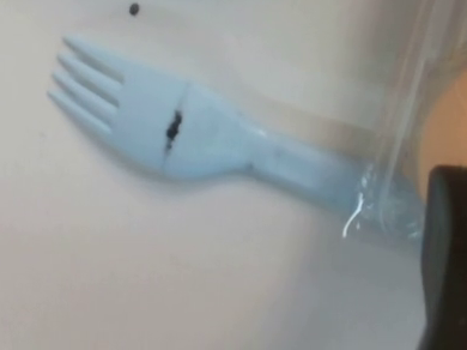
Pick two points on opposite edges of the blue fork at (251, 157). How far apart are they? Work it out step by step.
Real span ≈ 8.8 cm
Endpoints: (55, 81), (358, 199)
Apparent span = √((358 - 55)² + (199 - 81)²) = 325 px
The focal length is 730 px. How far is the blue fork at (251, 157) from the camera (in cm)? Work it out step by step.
Distance = focal length × real span / apparent span = 730 × 8.8 / 325 = 19.8 cm
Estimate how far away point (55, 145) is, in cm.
20.6
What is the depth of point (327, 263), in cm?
19.5
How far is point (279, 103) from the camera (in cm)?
18.7
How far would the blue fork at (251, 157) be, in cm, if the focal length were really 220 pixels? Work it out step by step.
Distance = focal length × real span / apparent span = 220 × 8.8 / 325 = 6.0 cm
